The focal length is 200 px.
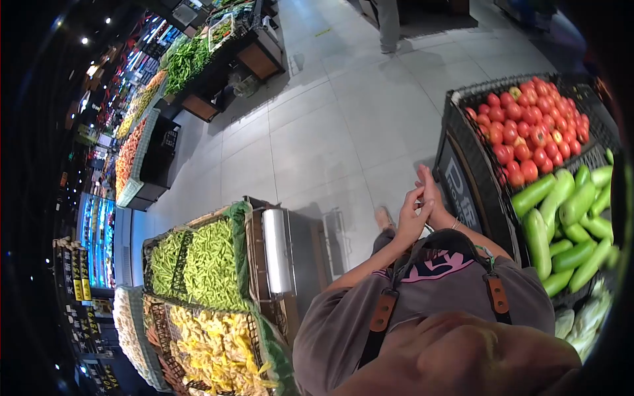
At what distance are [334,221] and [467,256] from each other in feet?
4.485

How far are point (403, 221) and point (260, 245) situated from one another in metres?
0.648

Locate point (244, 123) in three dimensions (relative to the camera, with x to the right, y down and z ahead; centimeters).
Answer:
(-97.0, -102.5, 239.6)

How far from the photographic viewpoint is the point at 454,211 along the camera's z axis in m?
1.035

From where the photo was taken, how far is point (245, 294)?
75.7cm

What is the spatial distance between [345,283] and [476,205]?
2.123 feet

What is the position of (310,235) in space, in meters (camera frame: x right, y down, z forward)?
(-0.050, 0.227, 1.370)

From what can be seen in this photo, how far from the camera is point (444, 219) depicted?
36.6cm

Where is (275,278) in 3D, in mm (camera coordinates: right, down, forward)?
(-178, 317, 789)

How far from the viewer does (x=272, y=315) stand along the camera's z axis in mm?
820

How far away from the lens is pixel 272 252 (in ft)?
2.702

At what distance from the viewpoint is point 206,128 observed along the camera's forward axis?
2.923 metres

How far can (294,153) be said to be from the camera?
193.4 cm

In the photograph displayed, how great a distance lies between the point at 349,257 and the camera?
4.844 ft

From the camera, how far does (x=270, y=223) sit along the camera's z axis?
871mm

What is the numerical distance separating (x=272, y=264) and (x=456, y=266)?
713 mm

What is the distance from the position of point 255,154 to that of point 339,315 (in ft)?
7.140
